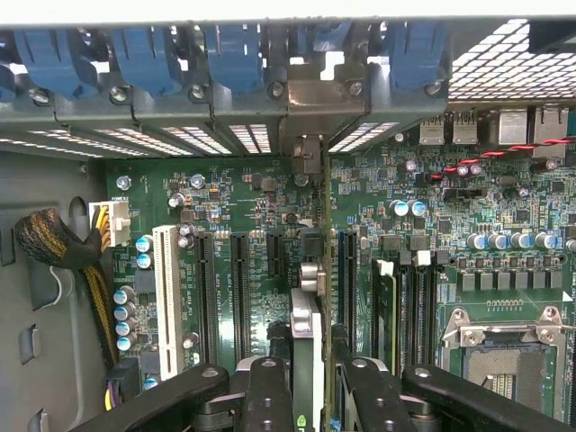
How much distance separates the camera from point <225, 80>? 0.084 meters
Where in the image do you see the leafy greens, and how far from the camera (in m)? Not in frame
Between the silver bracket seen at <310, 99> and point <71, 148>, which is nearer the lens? The silver bracket seen at <310, 99>
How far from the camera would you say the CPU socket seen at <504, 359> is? 0.211 meters
